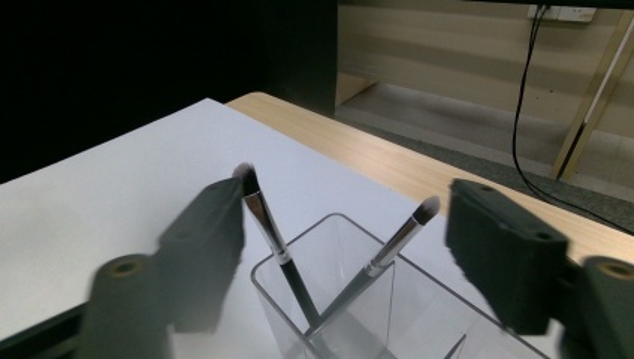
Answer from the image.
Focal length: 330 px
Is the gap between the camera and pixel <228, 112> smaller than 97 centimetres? yep
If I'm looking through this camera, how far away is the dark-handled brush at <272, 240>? about 15.8 centimetres
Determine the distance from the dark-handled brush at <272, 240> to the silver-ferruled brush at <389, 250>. about 5.6 centimetres
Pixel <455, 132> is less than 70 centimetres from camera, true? nope
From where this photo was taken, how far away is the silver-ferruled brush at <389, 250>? about 15.4 centimetres
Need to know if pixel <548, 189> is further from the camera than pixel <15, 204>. yep
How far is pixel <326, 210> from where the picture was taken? about 32.9 centimetres
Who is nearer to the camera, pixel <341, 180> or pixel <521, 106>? pixel <341, 180>
